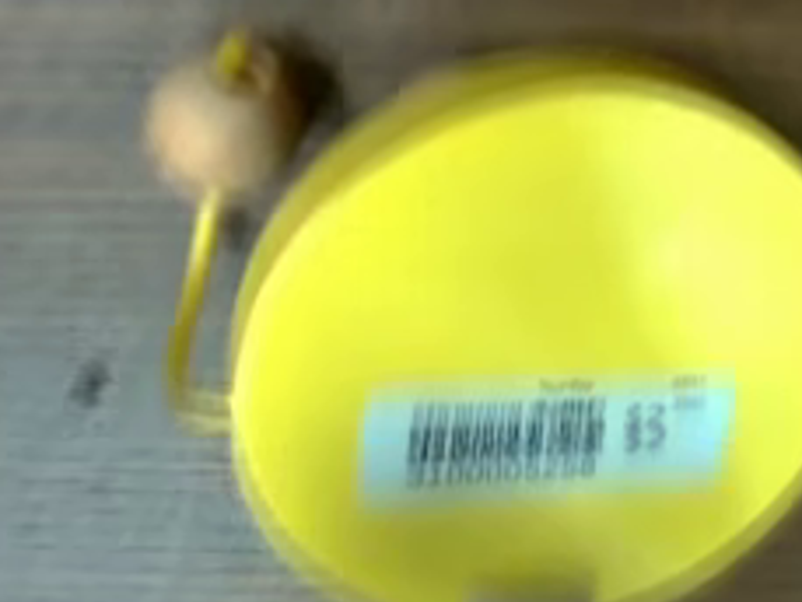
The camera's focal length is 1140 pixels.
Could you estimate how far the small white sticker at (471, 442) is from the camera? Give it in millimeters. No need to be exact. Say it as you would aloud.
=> ninety-one millimetres
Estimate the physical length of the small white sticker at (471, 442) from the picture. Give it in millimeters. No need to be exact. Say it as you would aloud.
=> thirty millimetres
